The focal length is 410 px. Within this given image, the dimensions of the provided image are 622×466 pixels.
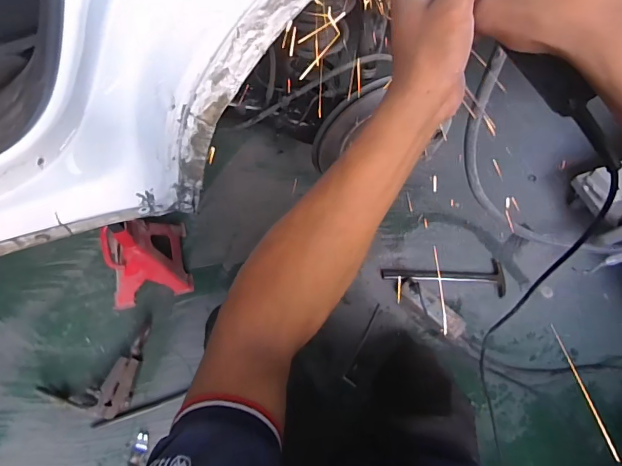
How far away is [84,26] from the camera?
47.4 centimetres

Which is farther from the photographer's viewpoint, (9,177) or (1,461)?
(1,461)

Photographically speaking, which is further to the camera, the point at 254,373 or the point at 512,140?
the point at 512,140

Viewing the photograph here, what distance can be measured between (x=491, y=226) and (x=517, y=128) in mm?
333

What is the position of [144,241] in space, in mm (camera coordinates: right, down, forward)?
(-378, 19, 932)

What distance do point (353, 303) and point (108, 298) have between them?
0.617 m

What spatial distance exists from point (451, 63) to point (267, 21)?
0.193 metres

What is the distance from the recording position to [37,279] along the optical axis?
104.9cm

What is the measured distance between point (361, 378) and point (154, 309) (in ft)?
1.738

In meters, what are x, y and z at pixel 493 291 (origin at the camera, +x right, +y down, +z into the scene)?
(0.476, 0.153, 1.071)

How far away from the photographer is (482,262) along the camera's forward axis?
1.105 meters

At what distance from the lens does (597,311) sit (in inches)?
41.79

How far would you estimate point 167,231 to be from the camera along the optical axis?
1039 millimetres

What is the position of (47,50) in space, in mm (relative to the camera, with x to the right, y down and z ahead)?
(-317, -220, 494)

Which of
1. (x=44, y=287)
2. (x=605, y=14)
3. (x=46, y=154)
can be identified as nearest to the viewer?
(x=605, y=14)

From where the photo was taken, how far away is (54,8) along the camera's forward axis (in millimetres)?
459

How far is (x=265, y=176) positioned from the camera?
3.968 feet

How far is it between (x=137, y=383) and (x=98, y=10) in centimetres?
78.8

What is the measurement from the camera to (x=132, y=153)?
585mm

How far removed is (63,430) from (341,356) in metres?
0.636

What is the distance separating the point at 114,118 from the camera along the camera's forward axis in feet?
1.751

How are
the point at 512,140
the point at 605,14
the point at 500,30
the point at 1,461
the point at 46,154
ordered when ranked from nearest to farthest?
the point at 605,14
the point at 500,30
the point at 46,154
the point at 1,461
the point at 512,140

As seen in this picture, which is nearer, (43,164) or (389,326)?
(43,164)
